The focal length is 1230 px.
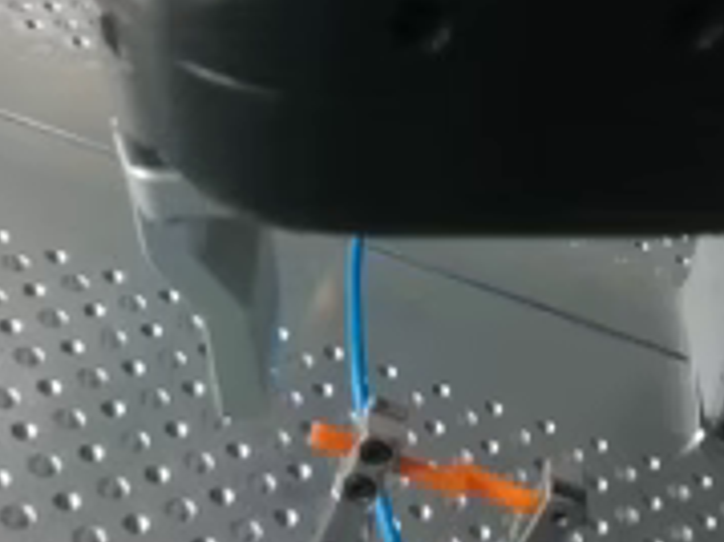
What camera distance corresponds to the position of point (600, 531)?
0.40 meters

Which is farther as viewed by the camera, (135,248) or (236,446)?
(135,248)

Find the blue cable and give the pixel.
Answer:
(357, 329)

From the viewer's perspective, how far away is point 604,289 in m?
0.51

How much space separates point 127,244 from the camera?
1.439 feet

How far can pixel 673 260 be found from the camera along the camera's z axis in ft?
1.78

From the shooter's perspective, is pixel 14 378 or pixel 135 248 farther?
pixel 135 248

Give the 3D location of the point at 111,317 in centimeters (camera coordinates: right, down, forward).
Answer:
(-8.2, 1.5, 40.6)

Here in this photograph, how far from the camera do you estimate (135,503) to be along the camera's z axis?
13.75 inches

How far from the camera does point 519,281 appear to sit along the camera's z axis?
0.49 m

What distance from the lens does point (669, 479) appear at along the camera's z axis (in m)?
0.43

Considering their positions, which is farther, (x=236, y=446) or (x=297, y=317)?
(x=297, y=317)

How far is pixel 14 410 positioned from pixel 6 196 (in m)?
0.10

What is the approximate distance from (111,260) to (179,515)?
0.11 m

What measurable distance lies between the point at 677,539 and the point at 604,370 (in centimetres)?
8.1

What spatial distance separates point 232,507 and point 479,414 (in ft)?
0.34

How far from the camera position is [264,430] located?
386 mm

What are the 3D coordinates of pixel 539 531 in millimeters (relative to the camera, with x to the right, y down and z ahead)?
(24, 35, 162)
